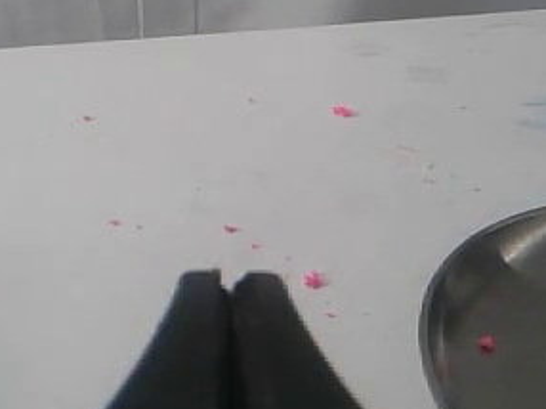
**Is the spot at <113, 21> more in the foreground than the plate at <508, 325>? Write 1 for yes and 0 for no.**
0

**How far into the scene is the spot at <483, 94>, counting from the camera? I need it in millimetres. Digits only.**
688

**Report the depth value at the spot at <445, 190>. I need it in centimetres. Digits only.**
56.2

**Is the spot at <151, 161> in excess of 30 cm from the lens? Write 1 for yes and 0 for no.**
1

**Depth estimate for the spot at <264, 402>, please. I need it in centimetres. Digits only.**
8.8

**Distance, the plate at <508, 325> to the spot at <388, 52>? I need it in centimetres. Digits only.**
35.7

